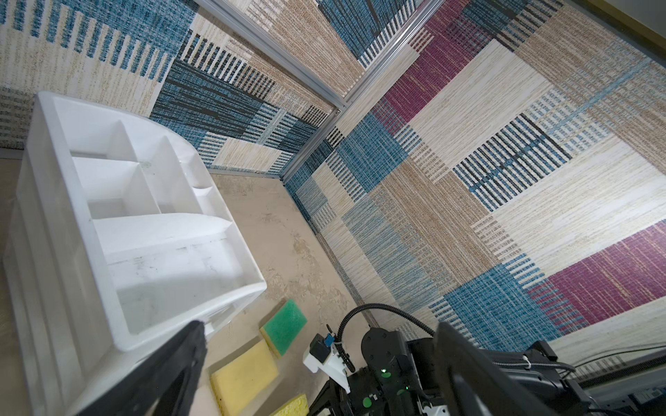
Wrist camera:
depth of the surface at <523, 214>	64.8 cm
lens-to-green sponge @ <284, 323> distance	54.4 cm
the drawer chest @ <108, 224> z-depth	17.9 cm
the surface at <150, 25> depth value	39.0 cm
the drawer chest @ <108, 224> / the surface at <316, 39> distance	59.3 cm
